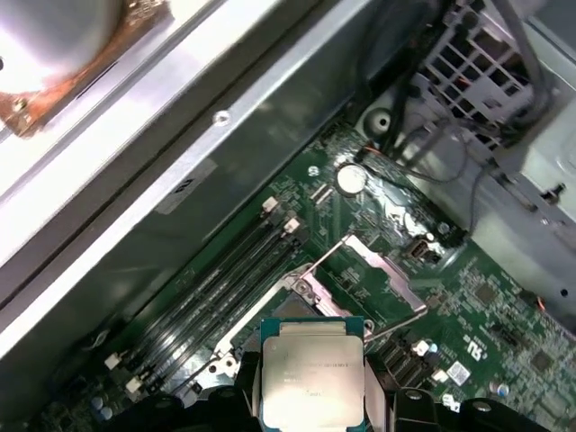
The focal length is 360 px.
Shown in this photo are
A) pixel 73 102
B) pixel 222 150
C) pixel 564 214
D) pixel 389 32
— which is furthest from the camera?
pixel 73 102

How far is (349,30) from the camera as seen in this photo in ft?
0.49

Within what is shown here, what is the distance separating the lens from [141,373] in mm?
235

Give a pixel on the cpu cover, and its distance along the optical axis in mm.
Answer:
(390, 272), 249 mm

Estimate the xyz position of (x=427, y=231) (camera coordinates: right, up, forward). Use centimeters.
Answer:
(10.0, -0.8, 25.2)

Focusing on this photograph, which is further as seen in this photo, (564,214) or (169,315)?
(169,315)

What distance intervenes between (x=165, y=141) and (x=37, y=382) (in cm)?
17.9

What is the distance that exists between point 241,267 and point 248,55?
16.4 centimetres

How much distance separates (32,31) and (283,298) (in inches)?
9.54

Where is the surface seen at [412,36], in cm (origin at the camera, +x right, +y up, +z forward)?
(8.0, 11.7, 22.5)

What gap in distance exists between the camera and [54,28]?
0.784ft

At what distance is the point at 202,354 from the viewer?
9.52 inches

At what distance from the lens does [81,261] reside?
0.329 feet

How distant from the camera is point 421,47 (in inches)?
9.29

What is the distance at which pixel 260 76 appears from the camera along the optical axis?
0.348ft

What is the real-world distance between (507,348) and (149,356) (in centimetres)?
24.5

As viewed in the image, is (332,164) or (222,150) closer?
(222,150)

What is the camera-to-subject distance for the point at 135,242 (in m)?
0.15
